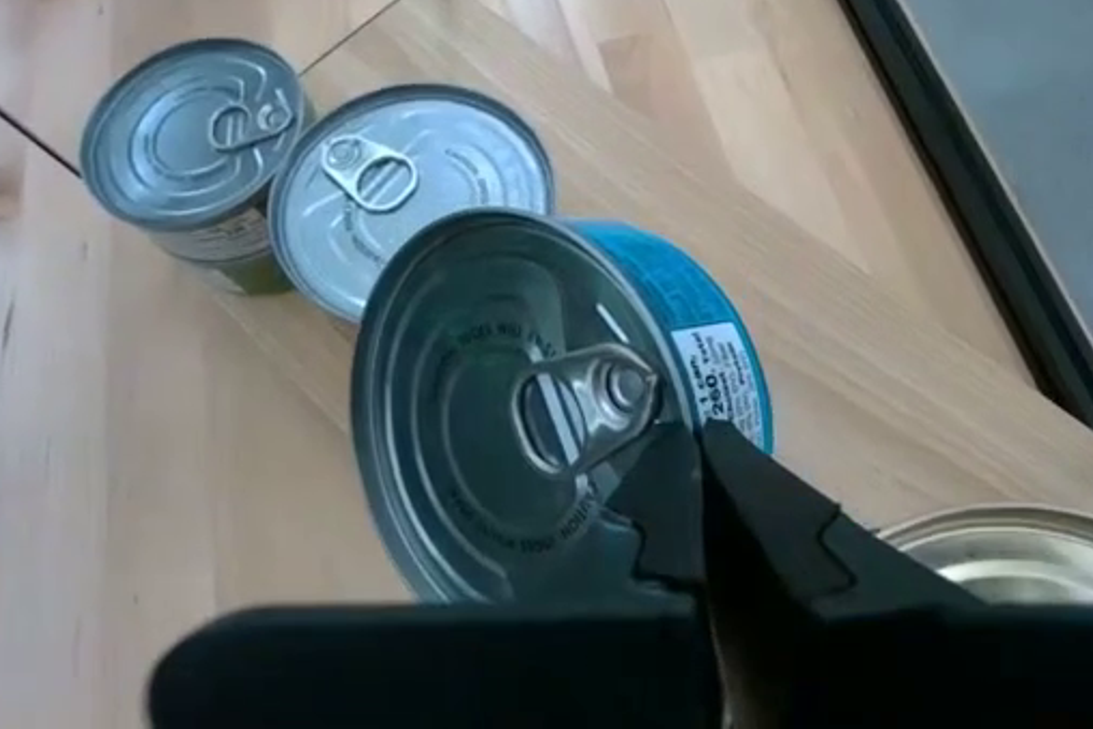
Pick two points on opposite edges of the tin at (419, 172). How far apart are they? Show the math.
Actual span ≈ 8.5 cm
Edge pixels: (278, 254), (517, 117)
Span in the image = √((517 − 278)² + (254 − 117)²) = 275 px
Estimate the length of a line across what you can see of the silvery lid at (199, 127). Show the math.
Actual span ≈ 8.7 cm
Edge pixels: (113, 214), (274, 53)
Span in the image = √((274 − 113)² + (214 − 53)²) = 228 px
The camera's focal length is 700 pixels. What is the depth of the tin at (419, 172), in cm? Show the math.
Depth = focal length × actual span ÷ span in the image = 700 × 8.5 ÷ 275 = 21.6 cm
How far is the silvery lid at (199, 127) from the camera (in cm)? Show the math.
Depth = focal length × actual span ÷ span in the image = 700 × 8.7 ÷ 228 = 26.7 cm
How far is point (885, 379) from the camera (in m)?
0.281
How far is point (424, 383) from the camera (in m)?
0.137
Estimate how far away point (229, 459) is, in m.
0.325
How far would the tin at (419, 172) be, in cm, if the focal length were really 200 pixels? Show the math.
Depth = focal length × actual span ÷ span in the image = 200 × 8.5 ÷ 275 = 6.2 cm
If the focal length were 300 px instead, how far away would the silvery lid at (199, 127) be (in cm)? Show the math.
Depth = focal length × actual span ÷ span in the image = 300 × 8.7 ÷ 228 = 11.4 cm
